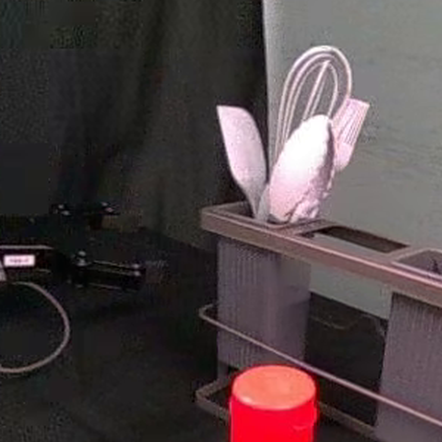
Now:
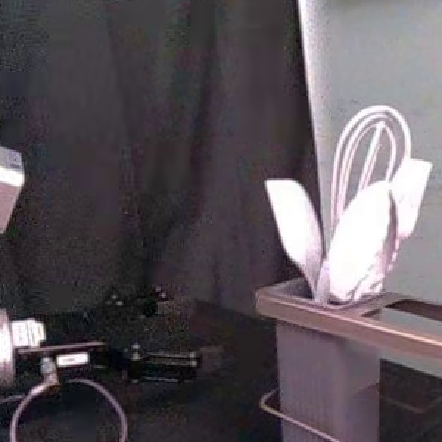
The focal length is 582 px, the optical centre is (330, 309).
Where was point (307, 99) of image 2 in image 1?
[262, 35]
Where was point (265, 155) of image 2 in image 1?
[217, 87]
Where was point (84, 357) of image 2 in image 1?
[31, 259]
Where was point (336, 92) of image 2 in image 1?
[291, 34]
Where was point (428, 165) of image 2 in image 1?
[365, 106]
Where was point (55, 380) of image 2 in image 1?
[2, 277]
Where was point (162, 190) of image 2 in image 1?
[109, 112]
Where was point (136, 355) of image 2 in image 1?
[82, 261]
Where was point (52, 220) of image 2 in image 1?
out of view
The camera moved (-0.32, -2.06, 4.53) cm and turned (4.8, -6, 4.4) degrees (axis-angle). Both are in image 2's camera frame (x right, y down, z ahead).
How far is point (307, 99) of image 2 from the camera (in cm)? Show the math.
Match in image 1: (262, 35)
Lens distortion: small
With the camera's turn undone = (262, 35) rotated by (-4.8, 6, -4.4) degrees = (306, 98)
Shift in x = 306 - 307 = -1 px, too small to triangulate
Depth by eye ~ 104.7 cm
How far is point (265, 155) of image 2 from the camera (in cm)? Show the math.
Match in image 1: (217, 87)
Lens distortion: small
With the camera's turn undone = (217, 87) rotated by (-4.8, 6, -4.4) degrees = (267, 151)
Shift in y = 151 - 155 = -4 px, too small to triangulate
Depth by eye ~ 103.6 cm
